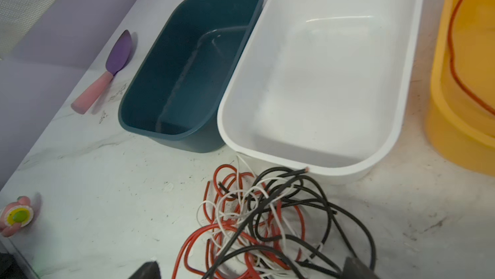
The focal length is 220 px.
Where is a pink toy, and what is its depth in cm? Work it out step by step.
Pixel: (17, 215)
Edges: (7, 205), (22, 226)
Apparent size = √((22 - 7)² + (226 - 205)²) = 26 px
True size ≈ 3.8 cm
Distance from the camera = focal length × true size / apparent size = 220 × 3.8 / 26 = 32.2 cm
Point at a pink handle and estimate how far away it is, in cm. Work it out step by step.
Pixel: (94, 90)
Edges: (75, 111), (112, 74)
Apparent size = √((112 - 75)² + (111 - 74)²) = 52 px
True size ≈ 10.3 cm
Distance from the camera = focal length × true size / apparent size = 220 × 10.3 / 52 = 43.6 cm
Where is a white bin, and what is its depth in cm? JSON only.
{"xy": [313, 104], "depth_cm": 26.9}
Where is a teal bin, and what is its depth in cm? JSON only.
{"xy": [172, 98], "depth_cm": 36.8}
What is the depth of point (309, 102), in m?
0.27
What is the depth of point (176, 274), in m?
0.24
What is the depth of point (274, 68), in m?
0.31
